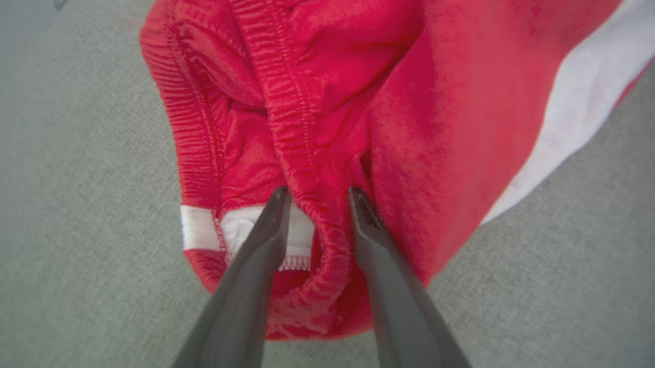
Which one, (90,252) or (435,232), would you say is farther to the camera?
(90,252)

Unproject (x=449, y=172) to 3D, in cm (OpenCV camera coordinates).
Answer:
(3.8, -0.1, 7.6)

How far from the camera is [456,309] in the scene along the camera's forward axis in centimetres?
10.7

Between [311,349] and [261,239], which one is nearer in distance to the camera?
[261,239]

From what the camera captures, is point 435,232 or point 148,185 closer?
point 435,232

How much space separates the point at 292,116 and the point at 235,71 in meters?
0.028

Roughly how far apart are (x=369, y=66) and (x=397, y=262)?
0.078 m

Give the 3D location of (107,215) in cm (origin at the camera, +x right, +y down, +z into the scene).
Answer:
(-11.4, 2.0, 12.7)

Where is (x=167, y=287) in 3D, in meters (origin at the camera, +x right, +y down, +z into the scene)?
(-0.075, 0.053, 0.117)

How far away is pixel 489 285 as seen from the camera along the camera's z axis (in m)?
0.107

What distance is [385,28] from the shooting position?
0.312 feet

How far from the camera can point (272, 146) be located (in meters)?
0.116

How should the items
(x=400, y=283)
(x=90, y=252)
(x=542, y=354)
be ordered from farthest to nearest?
(x=90, y=252), (x=542, y=354), (x=400, y=283)

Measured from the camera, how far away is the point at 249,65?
3.94 inches

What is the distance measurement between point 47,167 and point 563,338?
284mm

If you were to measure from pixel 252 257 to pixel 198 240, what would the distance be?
0.040 m

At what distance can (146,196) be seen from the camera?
0.409ft

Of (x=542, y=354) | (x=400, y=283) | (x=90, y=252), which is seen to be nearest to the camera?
(x=400, y=283)

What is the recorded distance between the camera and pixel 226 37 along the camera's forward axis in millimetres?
93

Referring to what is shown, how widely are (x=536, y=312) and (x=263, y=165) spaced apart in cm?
13.8

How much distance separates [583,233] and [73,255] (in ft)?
0.828

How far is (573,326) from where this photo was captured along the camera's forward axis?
0.104 meters

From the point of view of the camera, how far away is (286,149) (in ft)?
0.335
